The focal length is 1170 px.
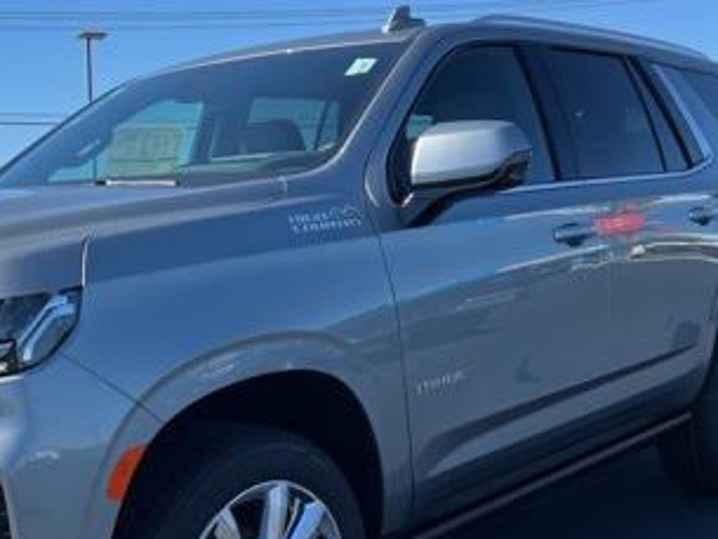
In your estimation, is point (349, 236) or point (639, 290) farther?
point (639, 290)

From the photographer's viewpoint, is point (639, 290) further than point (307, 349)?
Yes

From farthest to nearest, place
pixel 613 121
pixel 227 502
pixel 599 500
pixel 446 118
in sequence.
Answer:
pixel 599 500 > pixel 613 121 > pixel 446 118 > pixel 227 502

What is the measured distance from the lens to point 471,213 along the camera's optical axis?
3.52m

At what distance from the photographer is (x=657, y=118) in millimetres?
4984

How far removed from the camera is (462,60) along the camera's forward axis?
3.88m

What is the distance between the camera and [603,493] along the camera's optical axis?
5.62 metres

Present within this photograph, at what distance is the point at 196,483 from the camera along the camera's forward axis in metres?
2.57

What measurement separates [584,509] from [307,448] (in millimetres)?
2767

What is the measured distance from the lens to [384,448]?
10.3 ft

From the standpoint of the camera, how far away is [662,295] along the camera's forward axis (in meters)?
4.59

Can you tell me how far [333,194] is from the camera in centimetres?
314

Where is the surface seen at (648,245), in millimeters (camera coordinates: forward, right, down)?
(4484, 1068, -86)

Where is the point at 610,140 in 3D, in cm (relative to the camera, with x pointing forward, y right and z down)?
(457, 95, -49)

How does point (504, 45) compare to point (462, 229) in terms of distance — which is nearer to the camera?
point (462, 229)

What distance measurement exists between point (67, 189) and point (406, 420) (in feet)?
3.91

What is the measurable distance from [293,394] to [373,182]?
66cm

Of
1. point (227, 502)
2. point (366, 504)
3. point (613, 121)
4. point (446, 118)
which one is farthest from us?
point (613, 121)

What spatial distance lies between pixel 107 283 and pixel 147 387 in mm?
236

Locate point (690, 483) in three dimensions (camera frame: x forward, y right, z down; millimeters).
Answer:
(5381, 1474, 960)

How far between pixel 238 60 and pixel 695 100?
88.4 inches

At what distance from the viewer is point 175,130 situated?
387 cm

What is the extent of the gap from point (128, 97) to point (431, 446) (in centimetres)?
185
